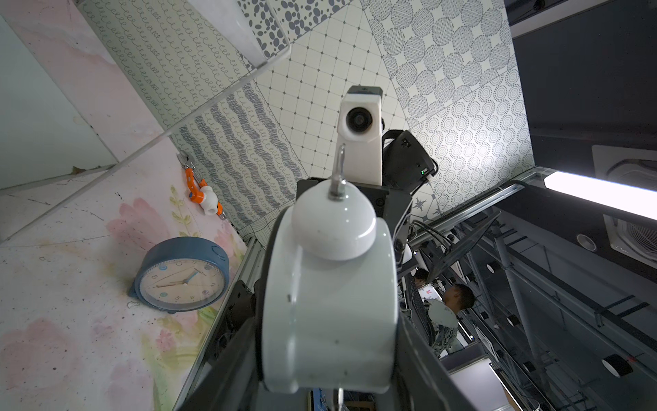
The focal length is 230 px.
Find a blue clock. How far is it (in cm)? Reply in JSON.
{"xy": [181, 280], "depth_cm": 35.2}
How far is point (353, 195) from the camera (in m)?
0.092
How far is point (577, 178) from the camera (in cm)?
61.5
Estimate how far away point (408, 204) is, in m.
0.188
